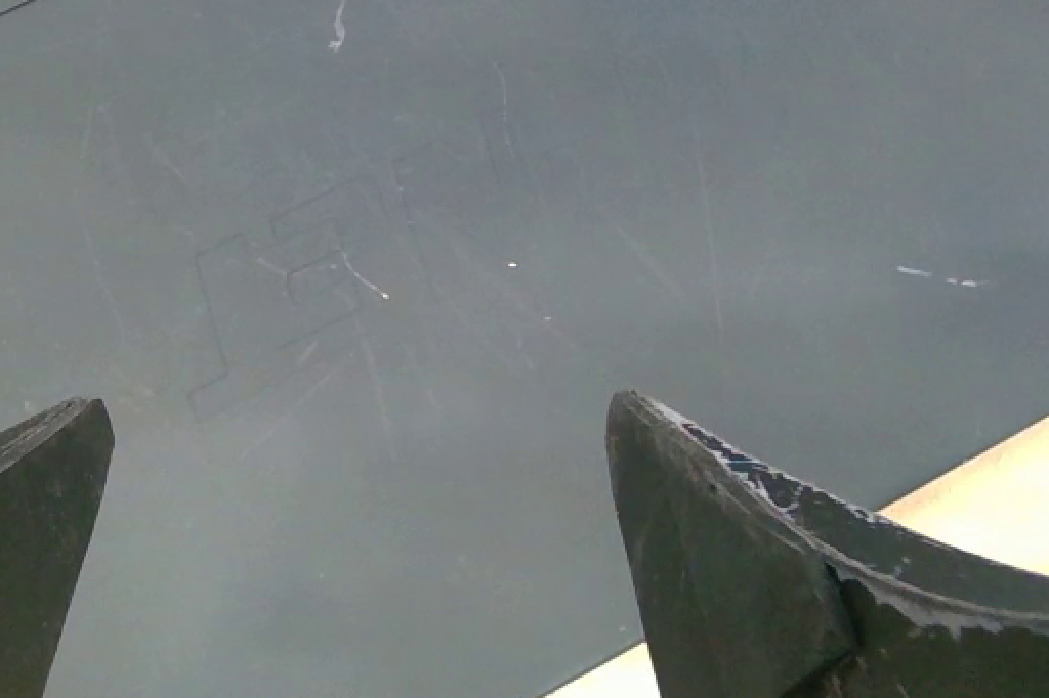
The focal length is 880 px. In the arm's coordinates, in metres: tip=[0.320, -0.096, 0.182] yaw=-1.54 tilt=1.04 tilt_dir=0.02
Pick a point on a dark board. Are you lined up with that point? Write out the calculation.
Dark board: at (636, 74)
Where the gripper would land if lowered straight down: (372, 429)
Gap right in the picture ~ 0.087 m
Gap up in the picture ~ 0.115 m
Picture right, in the arm's axes = (cos(yaw), sin(yaw)) = (cos(-1.54), sin(-1.54)) = (0.031, -1.000)
Picture up, in the arm's axes = (-sin(yaw), cos(yaw)) = (1.000, 0.031)
Move = gap right * picture right + gap up * picture up = 0.087 * (0.031, -1.000) + 0.115 * (1.000, 0.031) = (0.118, -0.083) m
Goal = tip + move = (0.320, -0.096) + (0.118, -0.083) = (0.438, -0.179) m
Distance to move = sqrt(0.118**2 + (-0.083)**2) = 0.144 m
Lined up (within 0.02 m)? 0.144 >= 0.02, so no
